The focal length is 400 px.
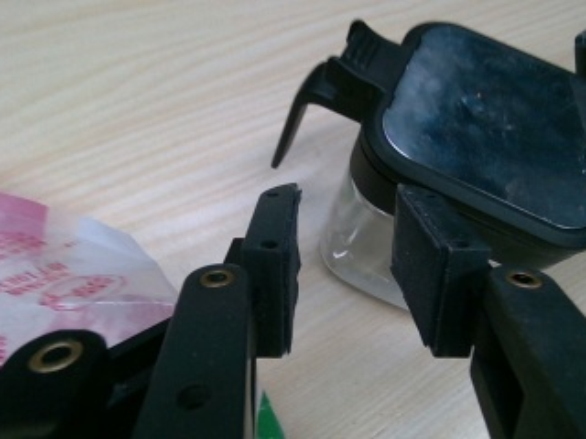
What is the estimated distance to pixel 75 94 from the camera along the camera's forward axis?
0.21 m

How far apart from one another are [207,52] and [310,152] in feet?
0.30

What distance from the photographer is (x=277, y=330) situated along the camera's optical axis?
8.3 centimetres

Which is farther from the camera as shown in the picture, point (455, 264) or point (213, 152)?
point (213, 152)

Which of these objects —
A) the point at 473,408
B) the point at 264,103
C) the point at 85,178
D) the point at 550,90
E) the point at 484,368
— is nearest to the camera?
the point at 484,368

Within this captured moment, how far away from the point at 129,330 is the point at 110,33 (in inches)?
7.80

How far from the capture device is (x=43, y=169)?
0.19 metres

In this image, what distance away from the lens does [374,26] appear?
268mm

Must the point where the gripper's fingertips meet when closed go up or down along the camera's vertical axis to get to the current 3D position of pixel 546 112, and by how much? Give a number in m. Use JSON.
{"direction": "up", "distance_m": 0.035}

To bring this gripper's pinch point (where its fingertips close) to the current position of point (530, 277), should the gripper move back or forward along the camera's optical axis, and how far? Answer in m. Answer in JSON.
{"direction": "back", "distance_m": 0.042}

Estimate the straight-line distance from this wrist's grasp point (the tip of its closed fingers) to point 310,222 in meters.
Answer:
0.08

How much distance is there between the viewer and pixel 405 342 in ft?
0.55

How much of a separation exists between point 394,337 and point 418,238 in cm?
10.2

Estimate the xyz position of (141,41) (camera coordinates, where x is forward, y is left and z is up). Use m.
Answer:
(0.237, 0.087, 0.104)

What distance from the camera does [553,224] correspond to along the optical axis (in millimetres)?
99

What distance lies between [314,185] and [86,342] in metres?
0.15

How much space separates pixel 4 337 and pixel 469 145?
0.14 meters

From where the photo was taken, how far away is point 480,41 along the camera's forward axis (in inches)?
5.12

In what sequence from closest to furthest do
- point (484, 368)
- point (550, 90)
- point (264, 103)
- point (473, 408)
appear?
point (484, 368) → point (550, 90) → point (473, 408) → point (264, 103)

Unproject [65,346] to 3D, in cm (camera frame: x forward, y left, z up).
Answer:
(6.3, 3.5, -2.0)

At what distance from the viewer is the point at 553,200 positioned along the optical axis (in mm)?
102

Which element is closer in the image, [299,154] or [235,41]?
[299,154]

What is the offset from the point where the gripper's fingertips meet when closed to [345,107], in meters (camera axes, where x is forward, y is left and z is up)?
(0.016, 0.001, 0.038)

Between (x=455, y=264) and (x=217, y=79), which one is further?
(x=217, y=79)

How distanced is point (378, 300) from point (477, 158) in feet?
0.29

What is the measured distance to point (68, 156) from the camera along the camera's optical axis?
0.640ft

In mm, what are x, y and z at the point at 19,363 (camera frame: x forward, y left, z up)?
(60, 39, -21)
